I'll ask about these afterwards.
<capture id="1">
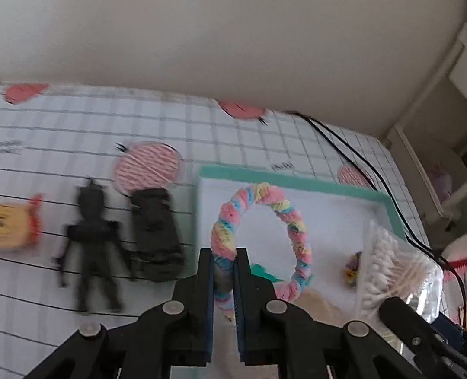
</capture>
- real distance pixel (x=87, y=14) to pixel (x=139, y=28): 0.080 m
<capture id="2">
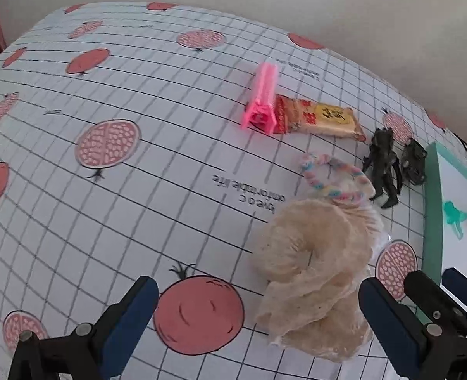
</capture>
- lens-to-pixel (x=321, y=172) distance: 0.229 m
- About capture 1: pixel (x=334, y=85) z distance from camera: 0.411 m
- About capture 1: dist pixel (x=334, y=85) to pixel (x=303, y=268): 0.385 m
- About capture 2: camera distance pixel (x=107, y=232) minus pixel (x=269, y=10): -0.209 m
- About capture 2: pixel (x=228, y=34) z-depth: 0.321 m
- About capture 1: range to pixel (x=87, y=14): 0.264 m
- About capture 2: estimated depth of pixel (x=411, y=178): 0.220 m
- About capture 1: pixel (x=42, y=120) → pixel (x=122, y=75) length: 0.165 m
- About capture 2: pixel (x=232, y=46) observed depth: 0.307 m
